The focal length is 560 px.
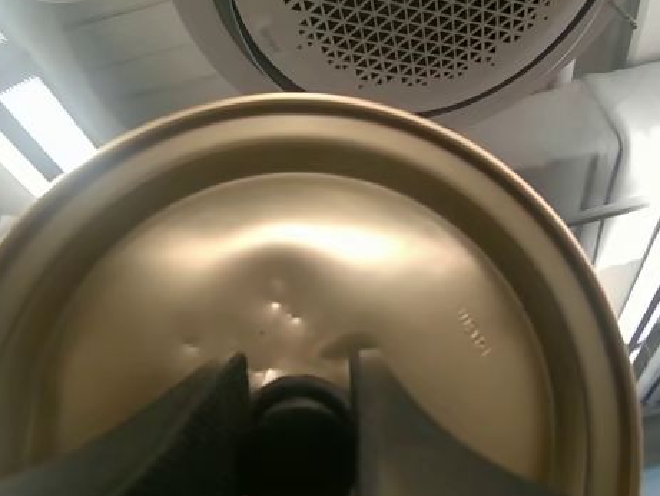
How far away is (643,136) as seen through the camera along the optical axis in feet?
5.710

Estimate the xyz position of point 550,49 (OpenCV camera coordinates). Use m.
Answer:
(0.497, -0.447, 1.216)

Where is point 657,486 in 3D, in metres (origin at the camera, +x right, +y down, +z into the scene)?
(2.771, 2.020, 4.529)

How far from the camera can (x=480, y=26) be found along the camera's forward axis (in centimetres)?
112.5

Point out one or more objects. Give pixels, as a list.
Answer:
- gold lid (327, 258)

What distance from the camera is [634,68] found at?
1.885 metres

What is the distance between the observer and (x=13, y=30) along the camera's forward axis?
3.677 feet

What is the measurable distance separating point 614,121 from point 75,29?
1.885m

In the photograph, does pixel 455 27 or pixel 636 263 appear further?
pixel 636 263

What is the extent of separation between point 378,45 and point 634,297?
1.896 m

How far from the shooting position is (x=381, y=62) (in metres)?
1.168

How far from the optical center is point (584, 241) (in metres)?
2.199

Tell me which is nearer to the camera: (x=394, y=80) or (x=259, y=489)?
(x=259, y=489)

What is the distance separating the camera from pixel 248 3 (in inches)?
40.32

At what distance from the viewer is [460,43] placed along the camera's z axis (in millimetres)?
1153

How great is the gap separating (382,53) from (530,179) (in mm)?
905

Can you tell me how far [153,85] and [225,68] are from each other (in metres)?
1.185

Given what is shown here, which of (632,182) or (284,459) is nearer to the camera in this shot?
(284,459)
